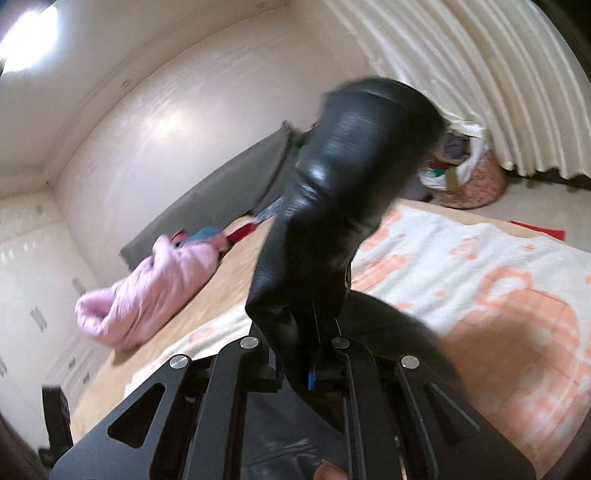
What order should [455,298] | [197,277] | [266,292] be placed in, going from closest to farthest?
[266,292], [455,298], [197,277]

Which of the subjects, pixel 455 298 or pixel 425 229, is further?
pixel 425 229

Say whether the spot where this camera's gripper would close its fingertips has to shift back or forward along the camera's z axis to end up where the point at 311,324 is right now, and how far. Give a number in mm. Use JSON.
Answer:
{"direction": "back", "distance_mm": 43}

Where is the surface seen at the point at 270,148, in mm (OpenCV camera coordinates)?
(-211, -841, 1917)

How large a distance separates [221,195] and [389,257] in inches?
71.79

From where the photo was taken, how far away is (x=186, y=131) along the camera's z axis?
6.427ft

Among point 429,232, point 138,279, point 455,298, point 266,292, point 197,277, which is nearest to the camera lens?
point 266,292

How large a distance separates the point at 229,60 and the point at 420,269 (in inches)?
104.26

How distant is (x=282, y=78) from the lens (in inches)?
75.90

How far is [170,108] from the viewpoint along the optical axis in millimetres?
1860

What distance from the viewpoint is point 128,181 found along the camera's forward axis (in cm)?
197.6

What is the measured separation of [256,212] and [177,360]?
1957 millimetres

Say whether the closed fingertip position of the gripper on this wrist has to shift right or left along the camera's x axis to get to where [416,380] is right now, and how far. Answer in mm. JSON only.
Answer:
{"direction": "right", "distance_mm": 37}

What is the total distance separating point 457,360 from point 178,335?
2.858 feet

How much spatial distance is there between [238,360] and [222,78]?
8.601ft

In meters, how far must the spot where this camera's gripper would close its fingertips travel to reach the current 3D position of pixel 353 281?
0.336

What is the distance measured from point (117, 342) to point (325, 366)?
1.346 metres

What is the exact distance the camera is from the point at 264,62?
1856mm

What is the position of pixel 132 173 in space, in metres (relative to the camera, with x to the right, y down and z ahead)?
(-1.784, -0.762, 1.964)

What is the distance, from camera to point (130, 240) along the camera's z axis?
6.914 ft

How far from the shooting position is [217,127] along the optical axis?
6.530 ft

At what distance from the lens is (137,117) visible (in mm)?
1816

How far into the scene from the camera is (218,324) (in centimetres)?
60.1

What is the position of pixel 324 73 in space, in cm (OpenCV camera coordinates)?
(32.9, -182.9, 194.7)

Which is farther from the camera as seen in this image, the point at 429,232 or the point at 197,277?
the point at 197,277

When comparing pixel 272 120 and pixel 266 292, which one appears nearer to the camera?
pixel 266 292

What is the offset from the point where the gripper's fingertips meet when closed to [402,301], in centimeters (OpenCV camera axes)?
(16.7, 5.5, 18.6)
